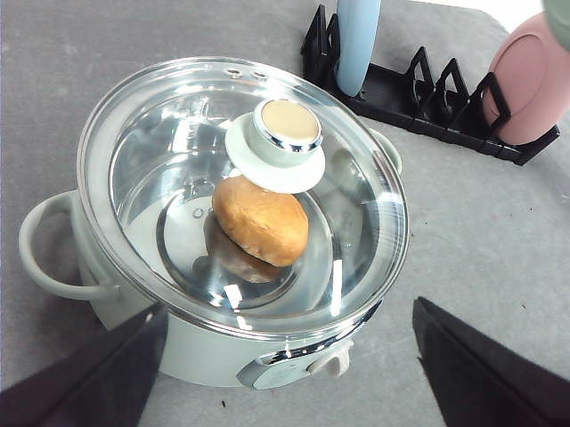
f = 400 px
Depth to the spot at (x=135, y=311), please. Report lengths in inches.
~9.7 in

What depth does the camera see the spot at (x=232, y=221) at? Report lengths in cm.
~33.6 cm

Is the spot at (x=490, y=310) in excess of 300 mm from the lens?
yep

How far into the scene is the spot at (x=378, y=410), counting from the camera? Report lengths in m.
~0.379 m

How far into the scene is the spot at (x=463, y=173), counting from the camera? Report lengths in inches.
~24.8 in

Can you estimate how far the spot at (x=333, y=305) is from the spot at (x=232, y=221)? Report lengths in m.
~0.115 m

